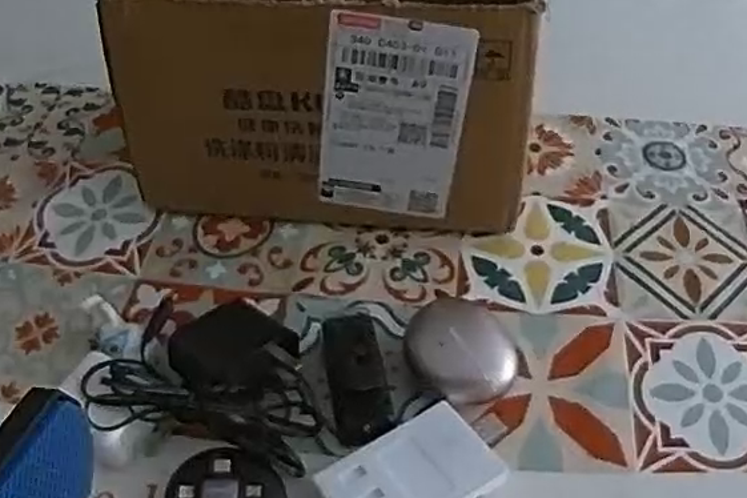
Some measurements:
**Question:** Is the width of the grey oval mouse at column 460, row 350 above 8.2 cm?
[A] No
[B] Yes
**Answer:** A

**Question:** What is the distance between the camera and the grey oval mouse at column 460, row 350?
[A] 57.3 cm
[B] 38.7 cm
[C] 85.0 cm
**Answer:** B

